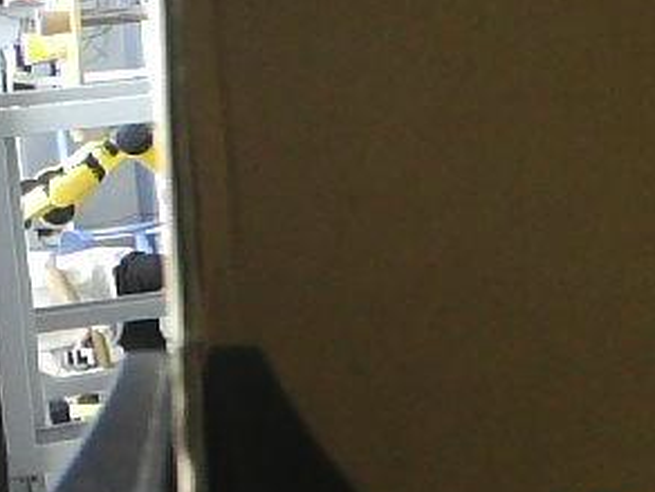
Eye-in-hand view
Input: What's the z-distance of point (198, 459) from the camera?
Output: 10.0cm
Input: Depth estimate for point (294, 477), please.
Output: 9.1cm
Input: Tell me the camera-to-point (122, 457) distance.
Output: 9.3cm
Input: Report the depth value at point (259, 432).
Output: 9.8cm
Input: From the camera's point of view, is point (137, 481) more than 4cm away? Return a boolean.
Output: true
